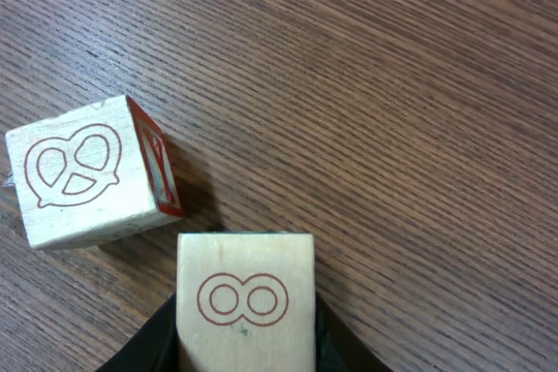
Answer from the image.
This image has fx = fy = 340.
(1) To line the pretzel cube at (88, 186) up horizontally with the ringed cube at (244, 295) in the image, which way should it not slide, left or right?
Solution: left
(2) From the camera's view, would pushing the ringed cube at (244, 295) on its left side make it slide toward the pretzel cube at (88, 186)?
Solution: no
